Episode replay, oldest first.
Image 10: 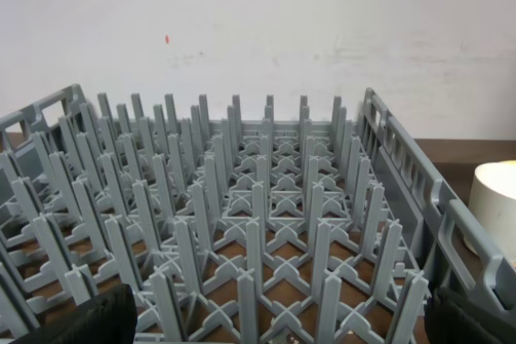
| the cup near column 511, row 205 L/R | Right |
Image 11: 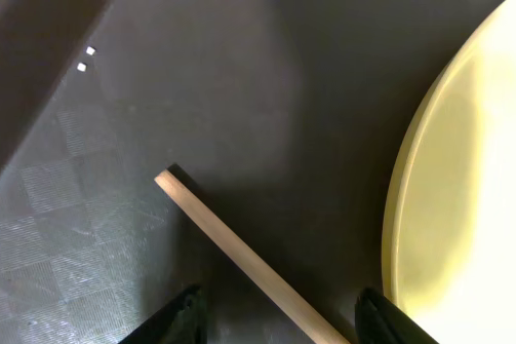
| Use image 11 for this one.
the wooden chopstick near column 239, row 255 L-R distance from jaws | Left by 1.2 cm |
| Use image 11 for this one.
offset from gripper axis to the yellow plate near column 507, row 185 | Right by 8.2 cm, up by 2.0 cm |
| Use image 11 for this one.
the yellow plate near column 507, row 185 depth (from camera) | 11.9 cm |
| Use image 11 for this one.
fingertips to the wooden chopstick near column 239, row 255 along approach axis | 1.0 cm |
